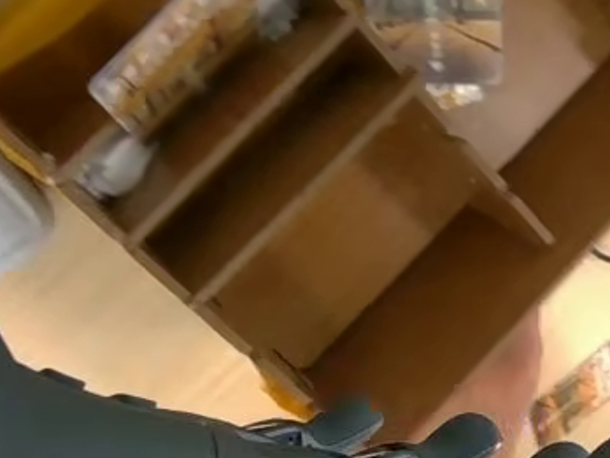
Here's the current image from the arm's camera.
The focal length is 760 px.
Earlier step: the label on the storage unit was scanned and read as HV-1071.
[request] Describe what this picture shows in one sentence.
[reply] A tilted brown organizer with several open compartments, some holding blurry packaged items, sits on a pale surface with dark gripper fingers along the bottom edge and a hand nearby.
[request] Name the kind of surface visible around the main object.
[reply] A pale, light tan surface
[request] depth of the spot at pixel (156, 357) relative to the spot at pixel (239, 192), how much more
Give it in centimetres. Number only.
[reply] 10.3
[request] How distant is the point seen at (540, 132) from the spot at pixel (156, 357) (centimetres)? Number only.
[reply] 20.6
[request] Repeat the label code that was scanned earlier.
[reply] HV-1071
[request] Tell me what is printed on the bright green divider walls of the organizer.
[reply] The divider walls are brown, not bright green, and no printing can be made out on them.
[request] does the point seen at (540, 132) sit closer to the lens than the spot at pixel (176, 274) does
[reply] No
